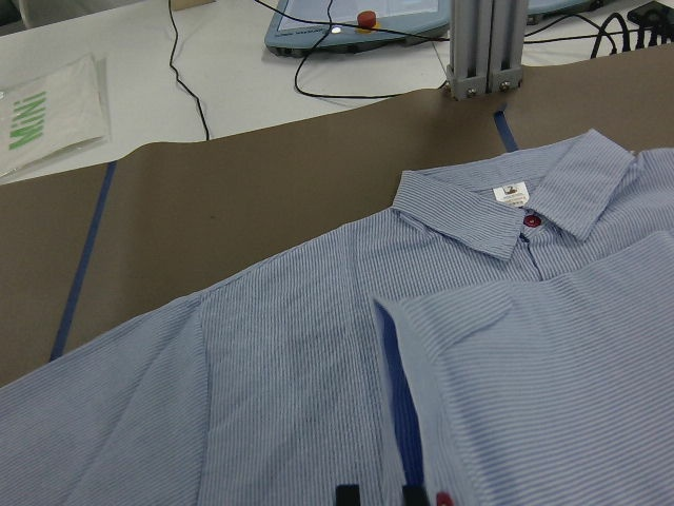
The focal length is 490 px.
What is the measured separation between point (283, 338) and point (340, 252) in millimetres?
86

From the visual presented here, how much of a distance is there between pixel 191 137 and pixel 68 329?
39.2 cm

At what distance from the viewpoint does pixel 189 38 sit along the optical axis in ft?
2.966

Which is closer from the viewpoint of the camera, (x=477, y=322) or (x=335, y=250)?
(x=477, y=322)

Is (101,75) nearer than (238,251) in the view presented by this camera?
No

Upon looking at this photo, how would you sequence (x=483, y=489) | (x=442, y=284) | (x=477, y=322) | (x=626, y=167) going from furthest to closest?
1. (x=626, y=167)
2. (x=442, y=284)
3. (x=477, y=322)
4. (x=483, y=489)

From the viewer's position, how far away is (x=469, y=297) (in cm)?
34.3

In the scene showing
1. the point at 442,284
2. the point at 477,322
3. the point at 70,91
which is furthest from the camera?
the point at 70,91

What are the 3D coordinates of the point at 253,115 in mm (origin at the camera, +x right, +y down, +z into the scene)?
(-126, -201, 721)

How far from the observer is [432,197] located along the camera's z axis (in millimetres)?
413

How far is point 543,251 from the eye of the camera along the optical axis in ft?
1.186

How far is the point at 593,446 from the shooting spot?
0.887 feet

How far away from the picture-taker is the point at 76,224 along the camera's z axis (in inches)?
18.79

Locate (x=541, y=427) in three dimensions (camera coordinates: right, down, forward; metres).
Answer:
(0.118, 0.102, 0.281)

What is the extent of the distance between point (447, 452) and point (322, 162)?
286 mm

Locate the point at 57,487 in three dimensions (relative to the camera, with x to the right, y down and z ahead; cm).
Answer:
(-18.3, 15.4, 31.6)

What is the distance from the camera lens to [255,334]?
1.188 ft

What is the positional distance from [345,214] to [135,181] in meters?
0.231

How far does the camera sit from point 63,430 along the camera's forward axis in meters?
0.341

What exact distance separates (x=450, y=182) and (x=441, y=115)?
9.3cm

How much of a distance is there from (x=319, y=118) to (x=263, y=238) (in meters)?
0.162

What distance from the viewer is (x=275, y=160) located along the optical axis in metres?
0.481

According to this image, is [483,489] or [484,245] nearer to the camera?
[483,489]
